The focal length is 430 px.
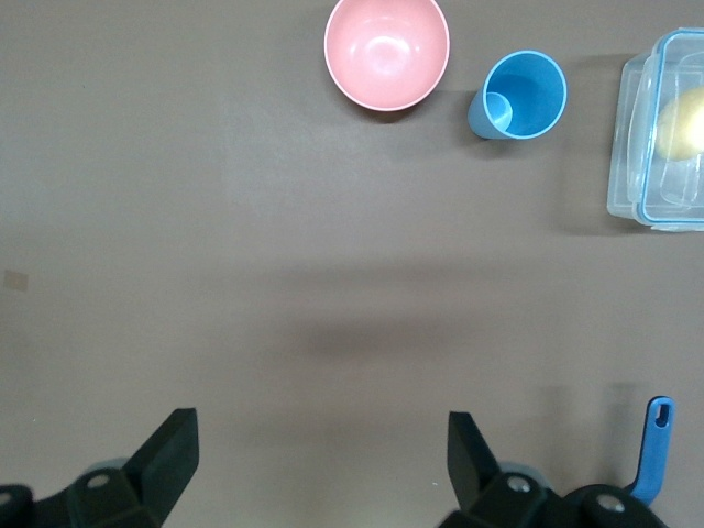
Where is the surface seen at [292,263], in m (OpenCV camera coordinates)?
(-0.080, -0.003, 0.544)

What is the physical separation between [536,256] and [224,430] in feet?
1.563

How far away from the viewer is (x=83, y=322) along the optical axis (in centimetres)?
55.3

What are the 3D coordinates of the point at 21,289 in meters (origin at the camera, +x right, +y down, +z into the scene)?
(-0.431, 0.031, 0.545)

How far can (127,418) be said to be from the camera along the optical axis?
57.5cm

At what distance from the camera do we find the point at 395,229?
0.540 meters

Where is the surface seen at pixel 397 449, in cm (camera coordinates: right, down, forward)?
(5.9, 25.5, 58.9)

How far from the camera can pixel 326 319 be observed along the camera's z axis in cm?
55.7

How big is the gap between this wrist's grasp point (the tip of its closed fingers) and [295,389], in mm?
428

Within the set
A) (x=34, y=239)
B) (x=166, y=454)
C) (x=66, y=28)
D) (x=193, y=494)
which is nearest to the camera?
(x=166, y=454)

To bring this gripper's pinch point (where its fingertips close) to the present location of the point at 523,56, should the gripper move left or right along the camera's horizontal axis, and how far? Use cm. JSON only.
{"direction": "right", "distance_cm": 17.5}

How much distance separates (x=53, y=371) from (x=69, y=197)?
0.234 meters

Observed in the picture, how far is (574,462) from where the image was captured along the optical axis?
23.47 inches

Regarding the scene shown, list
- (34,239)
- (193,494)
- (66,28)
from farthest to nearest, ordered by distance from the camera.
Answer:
(193,494) → (34,239) → (66,28)

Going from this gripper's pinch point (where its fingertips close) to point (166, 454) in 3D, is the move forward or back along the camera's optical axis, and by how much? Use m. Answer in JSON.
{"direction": "back", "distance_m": 0.039}

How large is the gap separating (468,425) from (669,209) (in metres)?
0.488

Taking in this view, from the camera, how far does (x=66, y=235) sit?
535 mm

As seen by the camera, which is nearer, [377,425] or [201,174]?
[201,174]

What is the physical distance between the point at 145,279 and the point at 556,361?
552mm

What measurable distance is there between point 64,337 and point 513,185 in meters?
0.614

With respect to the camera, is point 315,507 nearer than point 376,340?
No

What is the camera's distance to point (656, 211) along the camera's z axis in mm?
479

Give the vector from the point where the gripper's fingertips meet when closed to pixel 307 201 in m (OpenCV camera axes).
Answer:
(-0.048, -0.140, 0.369)

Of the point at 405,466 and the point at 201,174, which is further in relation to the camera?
the point at 405,466

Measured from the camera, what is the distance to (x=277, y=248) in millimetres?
541

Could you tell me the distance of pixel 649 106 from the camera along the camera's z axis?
0.456 m

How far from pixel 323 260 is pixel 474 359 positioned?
0.241 metres
